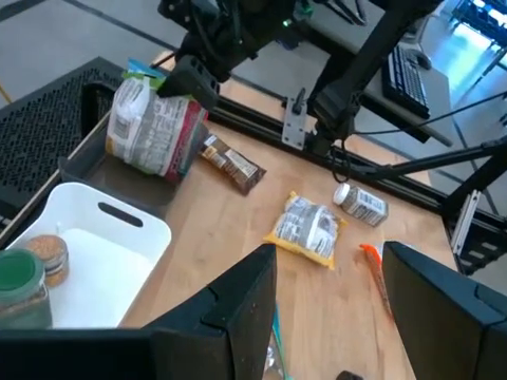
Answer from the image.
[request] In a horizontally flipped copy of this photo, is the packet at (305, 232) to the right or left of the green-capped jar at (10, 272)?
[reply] left
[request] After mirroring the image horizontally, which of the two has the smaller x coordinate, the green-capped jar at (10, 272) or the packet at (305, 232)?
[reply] the packet
